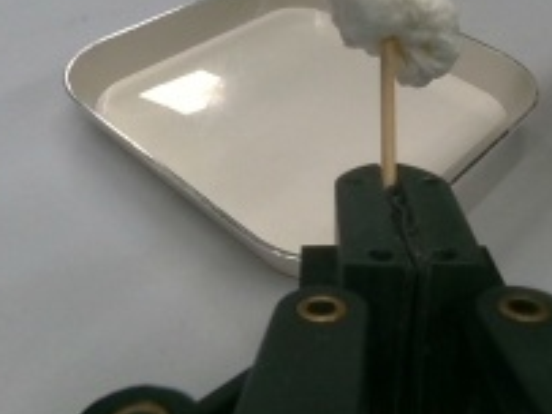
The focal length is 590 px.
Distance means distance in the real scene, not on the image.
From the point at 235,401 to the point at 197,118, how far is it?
0.179 m

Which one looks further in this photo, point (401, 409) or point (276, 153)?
point (276, 153)

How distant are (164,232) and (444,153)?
110 millimetres

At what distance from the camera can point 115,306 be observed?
6.98 inches

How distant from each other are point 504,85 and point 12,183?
0.199 meters

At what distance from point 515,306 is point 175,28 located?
0.225m

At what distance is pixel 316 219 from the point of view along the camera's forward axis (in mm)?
200

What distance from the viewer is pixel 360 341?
0.214 ft

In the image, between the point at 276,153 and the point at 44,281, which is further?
the point at 276,153

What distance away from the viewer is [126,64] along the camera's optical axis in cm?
25.0

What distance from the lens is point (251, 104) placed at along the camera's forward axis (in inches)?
9.59

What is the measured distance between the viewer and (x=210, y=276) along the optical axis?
0.186 metres

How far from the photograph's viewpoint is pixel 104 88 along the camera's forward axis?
0.802ft

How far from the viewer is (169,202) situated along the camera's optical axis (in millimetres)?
207

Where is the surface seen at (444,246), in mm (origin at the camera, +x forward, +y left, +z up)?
(81, -24, -5)

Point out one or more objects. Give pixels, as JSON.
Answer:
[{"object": "thin wooden skewer", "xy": [387, 85]}]

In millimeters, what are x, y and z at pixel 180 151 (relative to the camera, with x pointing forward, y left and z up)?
(222, 35, 21)

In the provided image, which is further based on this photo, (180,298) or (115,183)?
(115,183)
